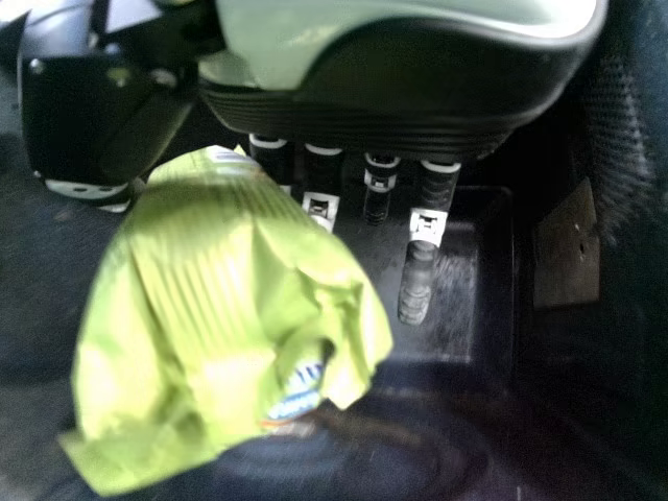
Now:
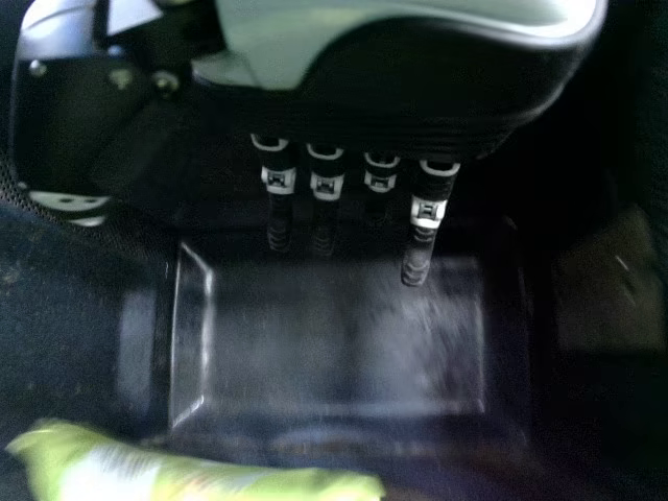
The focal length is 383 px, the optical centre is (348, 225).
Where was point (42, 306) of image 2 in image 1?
[88, 242]
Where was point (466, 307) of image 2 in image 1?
[461, 267]
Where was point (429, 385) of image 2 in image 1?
[423, 337]
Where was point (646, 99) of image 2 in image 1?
[598, 89]
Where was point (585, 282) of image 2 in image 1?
[553, 245]
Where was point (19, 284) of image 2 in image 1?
[70, 222]
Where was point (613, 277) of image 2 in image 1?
[571, 240]
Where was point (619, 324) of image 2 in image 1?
[573, 281]
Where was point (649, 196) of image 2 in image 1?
[596, 171]
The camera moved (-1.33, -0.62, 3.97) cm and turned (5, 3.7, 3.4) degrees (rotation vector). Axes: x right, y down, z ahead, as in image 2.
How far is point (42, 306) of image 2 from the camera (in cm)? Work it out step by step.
Match in image 1: (88, 242)
Lens distortion: too large to triangulate
Estimated depth: about 18.9 cm
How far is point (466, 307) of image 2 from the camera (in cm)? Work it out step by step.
Match in image 1: (461, 267)
Lens distortion: small
Corrected for the turn = (461, 267) rotated by (-5, -3.7, -3.4) degrees = (439, 294)
Disparity in x = 439 - 466 = -27 px
Pixels from centre = 439 - 348 = 91 px
Depth = (focal length * move right - pixels from centre * move ahead) / disparity = (383 * (-1.33) - 91 * 3.97) / (-27) = (-509.39 - 361.27) / (-27) = -870.66 / (-27) = 32.2 cm
